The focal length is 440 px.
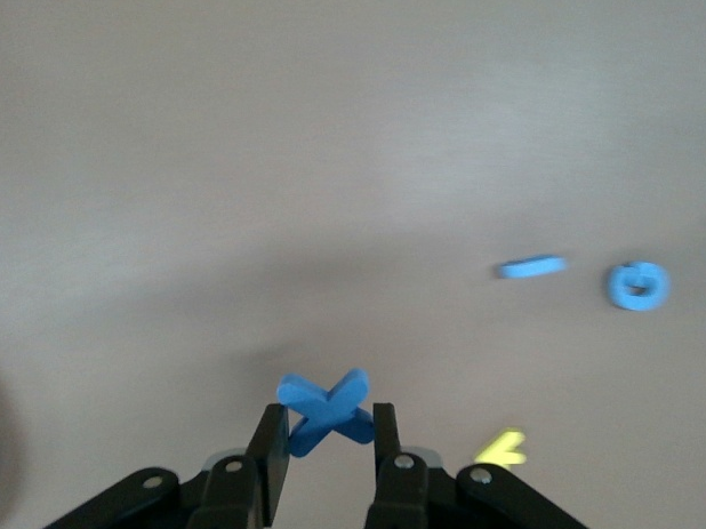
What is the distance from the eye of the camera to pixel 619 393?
29.3cm

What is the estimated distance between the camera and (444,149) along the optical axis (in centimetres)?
27.8

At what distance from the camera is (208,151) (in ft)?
0.947

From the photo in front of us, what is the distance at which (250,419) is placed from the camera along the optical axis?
0.315 meters

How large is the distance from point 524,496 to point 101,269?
0.988 ft

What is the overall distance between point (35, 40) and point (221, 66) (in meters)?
0.123

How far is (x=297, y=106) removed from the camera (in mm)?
280

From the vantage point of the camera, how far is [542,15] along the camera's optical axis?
26.2 centimetres

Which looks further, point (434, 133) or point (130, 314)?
point (130, 314)

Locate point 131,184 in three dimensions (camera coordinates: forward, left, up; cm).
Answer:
(29.6, 14.8, 5.3)

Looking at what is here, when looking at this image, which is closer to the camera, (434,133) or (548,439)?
(434,133)

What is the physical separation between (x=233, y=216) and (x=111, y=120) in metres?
0.102

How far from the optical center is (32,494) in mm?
337

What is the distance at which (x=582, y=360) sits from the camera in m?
0.291

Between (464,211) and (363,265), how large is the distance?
74 millimetres

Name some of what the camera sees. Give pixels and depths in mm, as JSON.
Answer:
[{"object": "round blue letter", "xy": [639, 286], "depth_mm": 276}, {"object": "small yellow letter", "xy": [502, 449], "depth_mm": 298}]

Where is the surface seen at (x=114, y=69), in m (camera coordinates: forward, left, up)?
(0.285, 0.154, 0.126)
